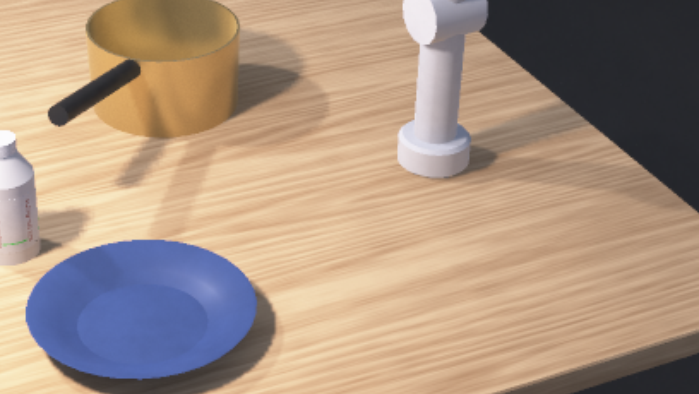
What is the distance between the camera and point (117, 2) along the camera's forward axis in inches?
67.95

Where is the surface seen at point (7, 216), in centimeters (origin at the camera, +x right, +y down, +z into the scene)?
(-32.1, 1.9, 142.2)

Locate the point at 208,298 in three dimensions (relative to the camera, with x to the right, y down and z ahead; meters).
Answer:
(-0.131, 0.095, 1.409)

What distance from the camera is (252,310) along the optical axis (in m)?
1.368

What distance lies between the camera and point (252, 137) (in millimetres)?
1669

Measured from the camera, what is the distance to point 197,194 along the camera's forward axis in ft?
5.149

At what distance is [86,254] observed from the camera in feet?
4.701

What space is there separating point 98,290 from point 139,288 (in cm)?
3.8

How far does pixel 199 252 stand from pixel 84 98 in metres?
0.199

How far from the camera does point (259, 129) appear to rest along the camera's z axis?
5.527 ft

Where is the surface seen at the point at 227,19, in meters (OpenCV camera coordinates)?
(-0.139, -0.202, 1.724)

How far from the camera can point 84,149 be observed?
1634mm

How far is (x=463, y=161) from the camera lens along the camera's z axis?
1615mm

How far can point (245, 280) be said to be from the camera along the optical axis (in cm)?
140.7
